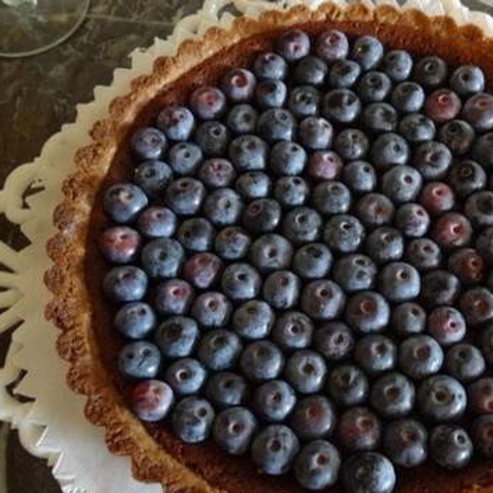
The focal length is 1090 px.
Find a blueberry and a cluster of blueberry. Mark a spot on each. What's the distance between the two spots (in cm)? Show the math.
Blueberry: pixel (368, 475), depth ~ 37.2 cm
Cluster of blueberry: pixel (347, 263), depth ~ 40.4 cm
Gap in the image plane ~ 7.3 cm
Depth gap = 40.4 - 37.2 = 3.2 cm
Distance = sqrt(gap in the image plane**2 + depth gap**2) = sqrt(7.3**2 + 3.2**2) = 8.0 cm
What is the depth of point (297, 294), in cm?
40.2
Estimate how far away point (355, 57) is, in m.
0.454
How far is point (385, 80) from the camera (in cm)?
44.5
